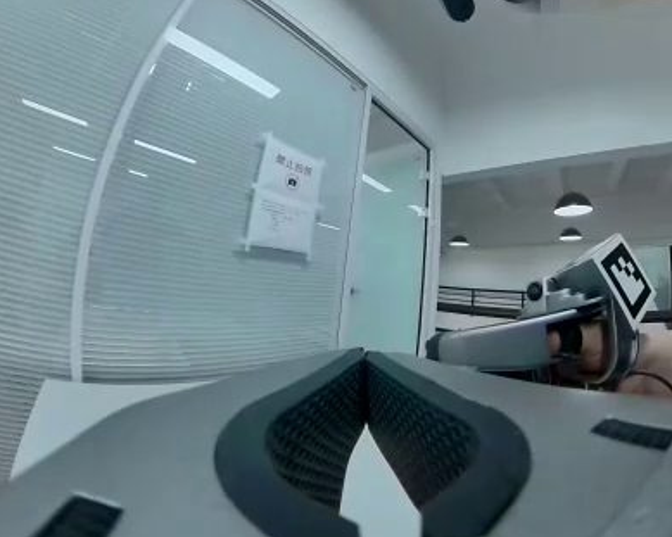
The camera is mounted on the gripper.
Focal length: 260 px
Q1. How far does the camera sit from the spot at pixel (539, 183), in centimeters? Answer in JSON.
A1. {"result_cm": 356.4}

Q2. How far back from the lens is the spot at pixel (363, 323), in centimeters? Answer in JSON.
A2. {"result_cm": 155.5}

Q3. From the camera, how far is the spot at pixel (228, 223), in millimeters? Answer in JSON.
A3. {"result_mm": 944}

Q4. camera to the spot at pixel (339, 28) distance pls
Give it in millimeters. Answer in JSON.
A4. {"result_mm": 1151}

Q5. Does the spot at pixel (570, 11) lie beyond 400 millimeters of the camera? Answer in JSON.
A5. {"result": true}

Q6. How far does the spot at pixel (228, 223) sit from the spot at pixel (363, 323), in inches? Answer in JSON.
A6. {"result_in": 38.0}

